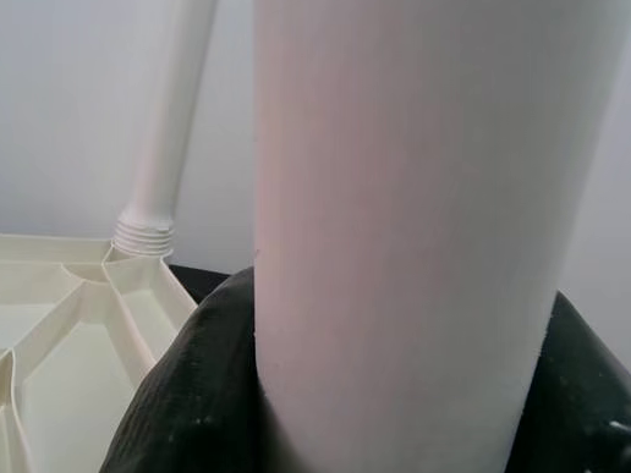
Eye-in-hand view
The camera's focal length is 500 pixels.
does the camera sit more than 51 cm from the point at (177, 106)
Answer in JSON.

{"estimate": false}

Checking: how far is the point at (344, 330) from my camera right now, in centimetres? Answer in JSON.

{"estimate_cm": 5.4}

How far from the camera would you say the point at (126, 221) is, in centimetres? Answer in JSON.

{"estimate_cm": 39.2}

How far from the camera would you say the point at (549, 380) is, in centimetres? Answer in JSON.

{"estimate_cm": 5.9}

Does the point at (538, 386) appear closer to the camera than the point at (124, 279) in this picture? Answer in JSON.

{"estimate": true}

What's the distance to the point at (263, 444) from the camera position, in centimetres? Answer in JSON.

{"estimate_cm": 6.5}

